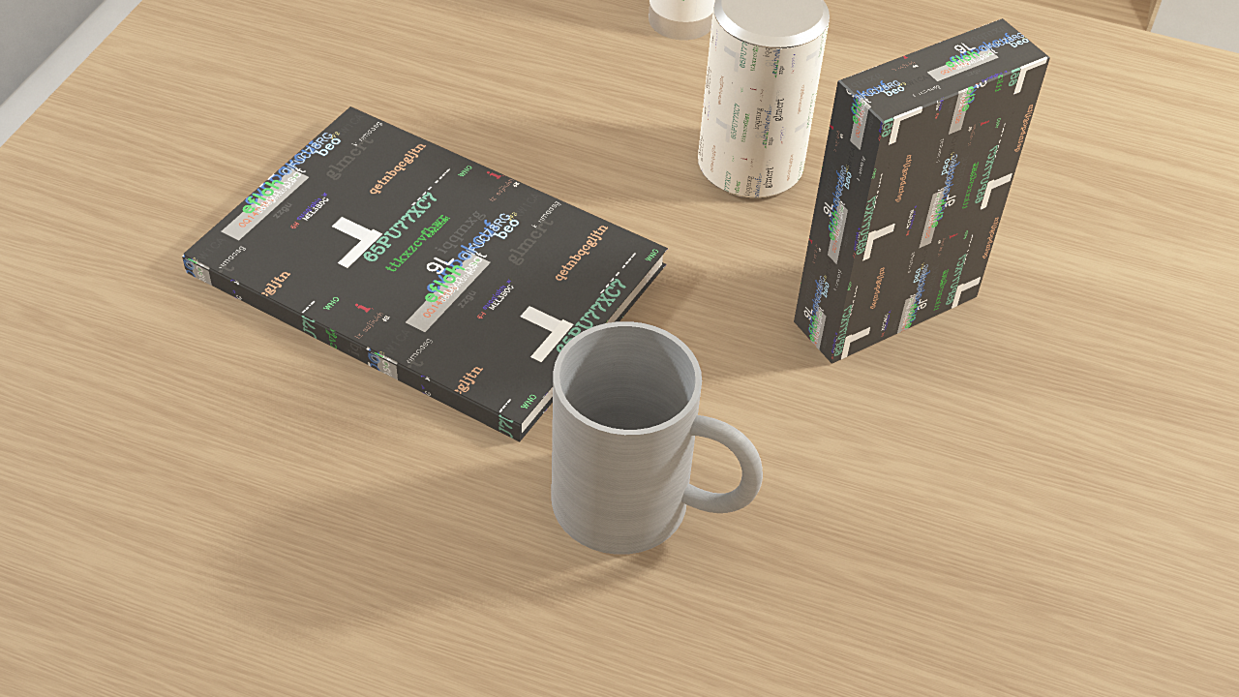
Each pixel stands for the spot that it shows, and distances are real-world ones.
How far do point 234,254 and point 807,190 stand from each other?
34.6 centimetres

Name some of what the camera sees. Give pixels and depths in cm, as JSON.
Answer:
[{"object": "box", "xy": [915, 185], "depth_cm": 80.0}, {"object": "can", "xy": [761, 93], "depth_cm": 90.1}]

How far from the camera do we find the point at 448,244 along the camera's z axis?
909 millimetres

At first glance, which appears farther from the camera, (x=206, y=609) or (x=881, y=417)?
(x=881, y=417)

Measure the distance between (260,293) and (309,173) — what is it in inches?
3.94

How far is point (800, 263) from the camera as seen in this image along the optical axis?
3.054 feet

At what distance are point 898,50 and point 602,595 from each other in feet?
1.579

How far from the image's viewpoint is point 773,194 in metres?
0.962

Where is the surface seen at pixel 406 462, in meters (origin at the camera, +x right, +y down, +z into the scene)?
(-0.111, 0.059, 0.822)

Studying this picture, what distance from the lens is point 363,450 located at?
2.710 ft

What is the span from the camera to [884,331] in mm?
886

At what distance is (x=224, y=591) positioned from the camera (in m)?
0.766

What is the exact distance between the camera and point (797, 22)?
0.885 meters

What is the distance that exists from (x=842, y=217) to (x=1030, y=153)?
25.0 cm

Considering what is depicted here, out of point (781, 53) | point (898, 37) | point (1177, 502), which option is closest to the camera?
point (1177, 502)

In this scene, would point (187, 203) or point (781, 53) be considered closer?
point (781, 53)

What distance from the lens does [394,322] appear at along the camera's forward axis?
867mm

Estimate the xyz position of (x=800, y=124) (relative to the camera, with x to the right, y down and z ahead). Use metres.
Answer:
(0.107, -0.132, 0.929)
